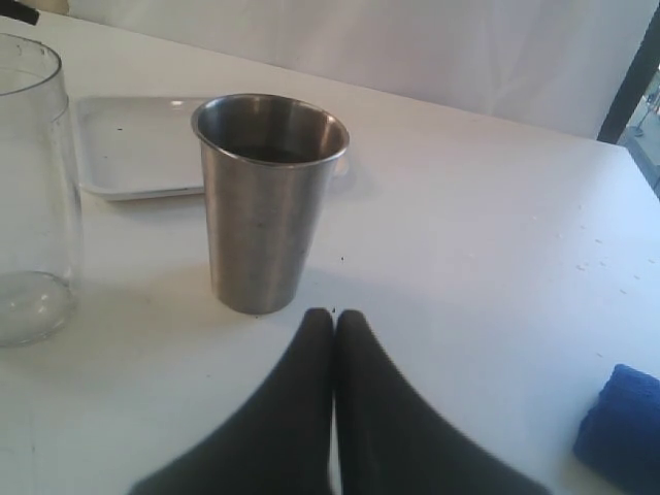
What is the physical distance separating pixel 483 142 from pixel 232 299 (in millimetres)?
430

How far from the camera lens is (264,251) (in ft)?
0.972

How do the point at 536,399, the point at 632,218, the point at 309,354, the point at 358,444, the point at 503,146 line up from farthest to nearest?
the point at 503,146, the point at 632,218, the point at 536,399, the point at 309,354, the point at 358,444

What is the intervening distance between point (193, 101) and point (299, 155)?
313 millimetres

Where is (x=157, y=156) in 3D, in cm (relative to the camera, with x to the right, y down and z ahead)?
(-16.3, -6.6, 48.6)

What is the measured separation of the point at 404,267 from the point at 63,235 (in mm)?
245

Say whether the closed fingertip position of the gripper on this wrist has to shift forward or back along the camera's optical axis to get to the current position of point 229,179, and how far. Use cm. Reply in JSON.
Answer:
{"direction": "forward", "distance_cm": 14.0}

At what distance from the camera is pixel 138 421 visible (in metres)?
0.270

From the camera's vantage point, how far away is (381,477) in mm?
57

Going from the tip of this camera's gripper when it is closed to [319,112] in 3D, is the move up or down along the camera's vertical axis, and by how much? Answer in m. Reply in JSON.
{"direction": "up", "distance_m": 0.102}

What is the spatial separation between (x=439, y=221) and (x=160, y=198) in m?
0.252

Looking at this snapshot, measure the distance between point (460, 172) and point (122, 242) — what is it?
359 millimetres

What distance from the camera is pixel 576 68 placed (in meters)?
0.674

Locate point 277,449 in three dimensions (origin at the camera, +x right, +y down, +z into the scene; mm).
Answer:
(-6, 28, 64)

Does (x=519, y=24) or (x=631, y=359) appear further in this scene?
(x=519, y=24)

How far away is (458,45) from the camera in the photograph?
0.688m

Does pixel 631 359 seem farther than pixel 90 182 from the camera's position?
No

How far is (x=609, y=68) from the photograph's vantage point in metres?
0.667

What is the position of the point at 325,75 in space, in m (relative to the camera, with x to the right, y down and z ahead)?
(-0.005, -0.220, 0.748)

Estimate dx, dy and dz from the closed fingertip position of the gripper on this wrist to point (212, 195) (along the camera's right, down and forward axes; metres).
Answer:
(-0.066, -0.050, 0.161)

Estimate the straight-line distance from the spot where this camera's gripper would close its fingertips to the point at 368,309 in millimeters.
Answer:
248

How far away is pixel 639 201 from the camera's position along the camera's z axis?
0.577 metres

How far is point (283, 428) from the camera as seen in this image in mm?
70

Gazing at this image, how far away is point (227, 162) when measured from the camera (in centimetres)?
25.3

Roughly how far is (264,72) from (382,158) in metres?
0.267

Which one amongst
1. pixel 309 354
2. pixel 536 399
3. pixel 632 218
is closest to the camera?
pixel 309 354
